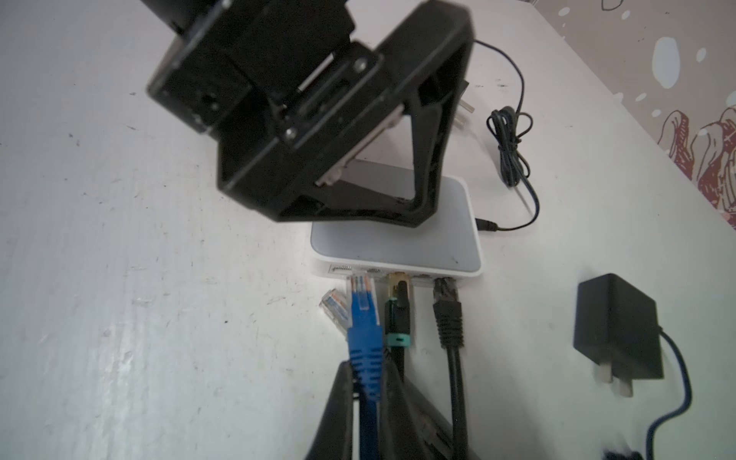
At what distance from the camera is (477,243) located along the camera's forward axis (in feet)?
0.52

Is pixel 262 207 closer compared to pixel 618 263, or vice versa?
pixel 262 207

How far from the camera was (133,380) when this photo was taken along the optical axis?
0.11 metres

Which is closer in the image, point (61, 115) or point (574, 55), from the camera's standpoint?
point (61, 115)

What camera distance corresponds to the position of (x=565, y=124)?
30.1 cm

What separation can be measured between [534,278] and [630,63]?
1.428ft

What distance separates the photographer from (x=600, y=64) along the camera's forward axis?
1.382 ft

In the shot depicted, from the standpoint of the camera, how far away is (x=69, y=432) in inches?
3.81

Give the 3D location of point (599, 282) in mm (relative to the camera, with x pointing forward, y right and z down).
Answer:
(175, 159, 36)

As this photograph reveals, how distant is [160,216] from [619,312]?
0.893ft

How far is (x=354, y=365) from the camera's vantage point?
0.09 meters

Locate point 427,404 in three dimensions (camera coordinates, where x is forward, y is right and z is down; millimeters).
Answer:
(132, 31, 85)

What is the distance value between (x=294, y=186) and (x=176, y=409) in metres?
0.11

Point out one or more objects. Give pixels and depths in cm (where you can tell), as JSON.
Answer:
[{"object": "small white switch box", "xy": [399, 243]}, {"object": "plain black plug", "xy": [447, 314], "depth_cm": 13.8}, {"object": "blue network cable", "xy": [368, 414]}, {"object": "green collar", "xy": [398, 340], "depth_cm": 12.8}]

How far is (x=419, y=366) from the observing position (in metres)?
0.14

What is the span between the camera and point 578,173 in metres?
0.26

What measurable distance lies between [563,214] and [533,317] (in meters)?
0.11

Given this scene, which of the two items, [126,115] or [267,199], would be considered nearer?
[267,199]
